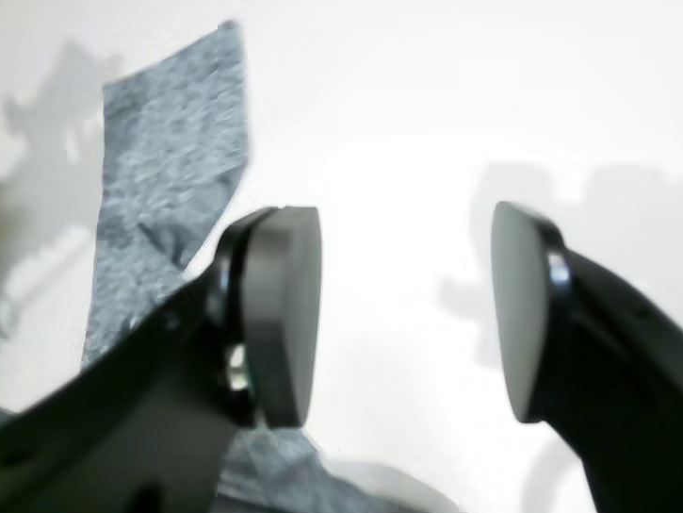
Prompt: Measure the spot at pixel (x=325, y=70) to the spot at pixel (x=293, y=184), straight line. Measure in cm. Reply in plain English.
Response: Measured point to point, the spot at pixel (x=325, y=70) and the spot at pixel (x=293, y=184) are 5.5 centimetres apart.

Prompt: Measure the spot at pixel (x=331, y=300) to the spot at pixel (x=331, y=253), straight line. Measure in cm. Reply in plain English.
Response: Measured point to point, the spot at pixel (x=331, y=300) and the spot at pixel (x=331, y=253) are 2.1 centimetres apart.

Prompt: Measure the spot at pixel (x=347, y=424) to the spot at pixel (x=258, y=317), straight line. Measure in cm. Reply in plain English.
Response: Measured point to point, the spot at pixel (x=347, y=424) and the spot at pixel (x=258, y=317) are 15.3 centimetres apart.

Prompt: Guess how far the spot at pixel (x=331, y=300) is from the lens. Measure in cm. Reply in plain English.
Response: From the viewpoint of this photo, the spot at pixel (x=331, y=300) is 22.8 centimetres away.

Prompt: Compute the depth of the spot at pixel (x=347, y=424) in camera coordinates. Measure in cm. Reply in plain English.
Response: The distance from the camera to the spot at pixel (x=347, y=424) is 22.0 centimetres.

Prompt: What distance separates the spot at pixel (x=325, y=70) from the camera (cm)? Reply in plain English.
Response: Relative to the camera, the spot at pixel (x=325, y=70) sits at a depth of 24.0 centimetres.

